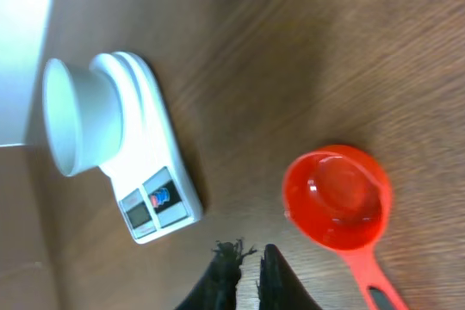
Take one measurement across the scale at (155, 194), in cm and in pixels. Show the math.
Real size ≈ 20.6 cm
Edges: (87, 70), (148, 240)
Size in the image = √((148 - 87)² + (240 - 70)²) = 181 px
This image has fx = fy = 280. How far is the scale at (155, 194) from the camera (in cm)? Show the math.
Depth = focal length × real size / size in the image = 280 × 20.6 / 181 = 31.9 cm
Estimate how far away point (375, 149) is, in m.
0.16
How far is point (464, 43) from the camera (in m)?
0.13
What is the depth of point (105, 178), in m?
0.46
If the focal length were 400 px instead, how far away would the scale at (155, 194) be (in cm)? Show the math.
Depth = focal length × real size / size in the image = 400 × 20.6 / 181 = 45.5 cm
